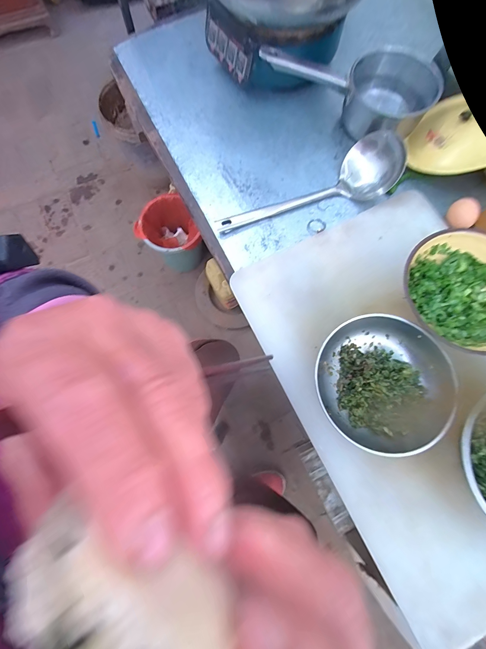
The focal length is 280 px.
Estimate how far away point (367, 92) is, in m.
0.477
